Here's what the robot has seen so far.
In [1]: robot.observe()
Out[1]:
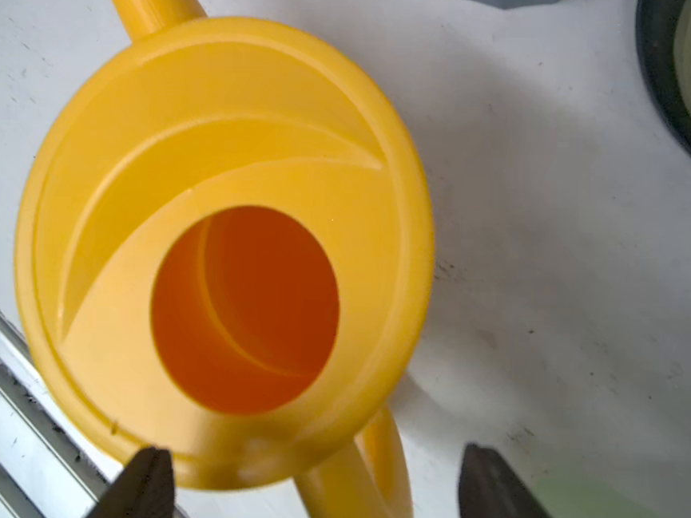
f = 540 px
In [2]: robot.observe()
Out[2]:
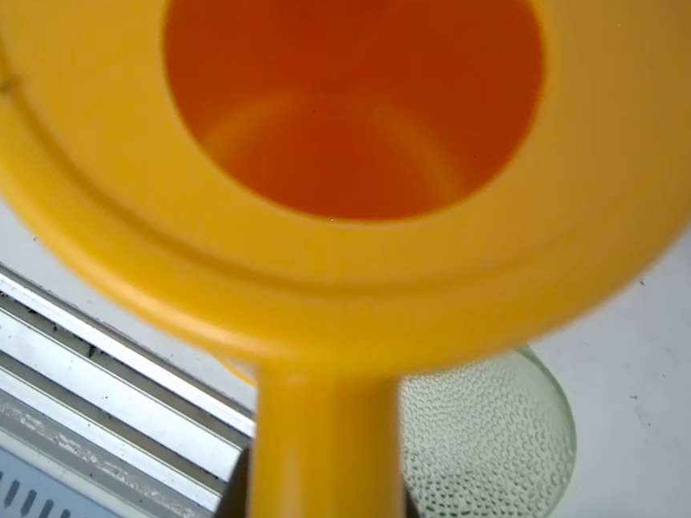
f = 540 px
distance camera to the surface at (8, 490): 32.1 cm
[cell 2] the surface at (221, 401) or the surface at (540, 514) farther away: the surface at (221, 401)
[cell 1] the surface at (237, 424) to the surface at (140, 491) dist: 2.0 cm
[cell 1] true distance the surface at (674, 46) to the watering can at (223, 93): 19.5 cm
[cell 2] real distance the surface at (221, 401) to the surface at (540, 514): 16.9 cm
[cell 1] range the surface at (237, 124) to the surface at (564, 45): 17.4 cm
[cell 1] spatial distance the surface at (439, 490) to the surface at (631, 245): 11.6 cm
